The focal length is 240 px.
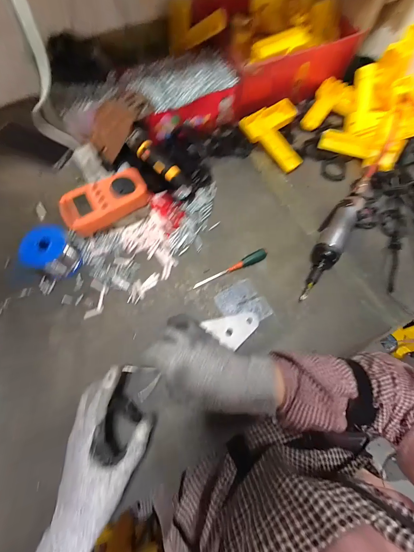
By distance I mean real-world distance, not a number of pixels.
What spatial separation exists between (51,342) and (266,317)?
1.075 ft

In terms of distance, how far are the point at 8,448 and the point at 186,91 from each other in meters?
0.627

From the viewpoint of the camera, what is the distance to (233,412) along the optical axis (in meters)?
0.278

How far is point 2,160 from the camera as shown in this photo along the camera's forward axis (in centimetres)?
44.6

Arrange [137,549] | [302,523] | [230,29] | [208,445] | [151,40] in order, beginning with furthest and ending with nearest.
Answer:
[137,549], [230,29], [151,40], [208,445], [302,523]

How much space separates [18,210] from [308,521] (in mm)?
577

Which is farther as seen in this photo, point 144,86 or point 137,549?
point 137,549

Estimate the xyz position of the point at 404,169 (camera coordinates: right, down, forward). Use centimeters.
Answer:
(39.8, -21.7, 46.0)

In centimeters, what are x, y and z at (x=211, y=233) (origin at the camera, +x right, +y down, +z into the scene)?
(0.9, -8.0, 42.4)

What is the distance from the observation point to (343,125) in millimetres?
507

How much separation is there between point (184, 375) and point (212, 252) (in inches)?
8.19

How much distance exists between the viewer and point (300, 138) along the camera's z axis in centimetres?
49.9

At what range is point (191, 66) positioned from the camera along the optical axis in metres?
0.445

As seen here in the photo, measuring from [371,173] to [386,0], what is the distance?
0.338 meters

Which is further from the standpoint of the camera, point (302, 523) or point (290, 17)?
point (290, 17)

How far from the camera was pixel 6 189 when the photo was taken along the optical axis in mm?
429

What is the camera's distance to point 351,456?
385mm

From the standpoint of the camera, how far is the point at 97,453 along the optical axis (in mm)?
265

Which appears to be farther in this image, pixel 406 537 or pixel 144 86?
pixel 144 86

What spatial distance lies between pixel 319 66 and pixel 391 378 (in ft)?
1.951

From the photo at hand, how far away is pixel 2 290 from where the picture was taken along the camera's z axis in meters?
0.374

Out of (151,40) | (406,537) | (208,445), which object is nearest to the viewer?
(406,537)

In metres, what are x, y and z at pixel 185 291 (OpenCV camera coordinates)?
(-0.035, 0.022, 0.393)
